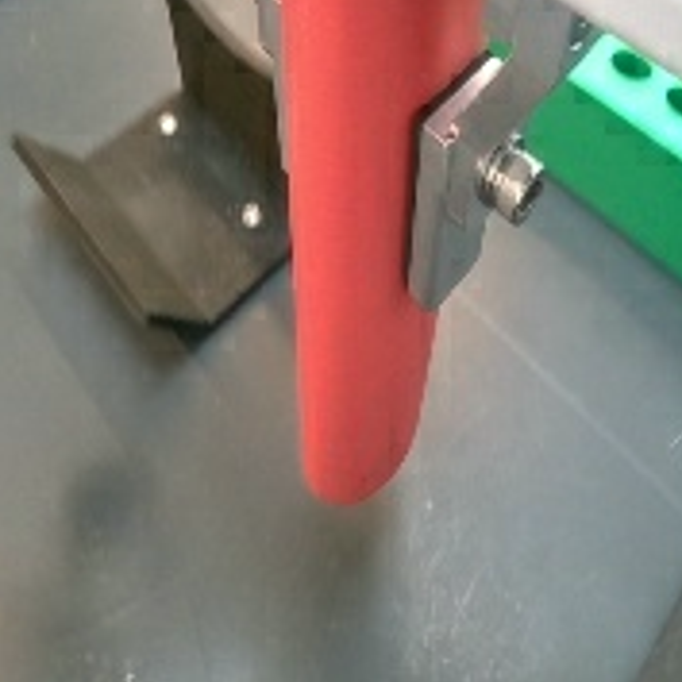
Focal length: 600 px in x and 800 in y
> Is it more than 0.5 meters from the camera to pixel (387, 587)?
Nope.
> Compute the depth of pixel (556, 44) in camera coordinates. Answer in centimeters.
Approx. 9.3 centimeters.
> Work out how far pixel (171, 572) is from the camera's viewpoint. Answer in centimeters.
Approx. 24.3 centimeters.
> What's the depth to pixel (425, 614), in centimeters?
Approx. 23.6 centimeters.
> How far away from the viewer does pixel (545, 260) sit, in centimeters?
Approx. 31.2 centimeters.
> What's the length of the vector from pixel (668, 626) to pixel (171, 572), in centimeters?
Approx. 19.2 centimeters.
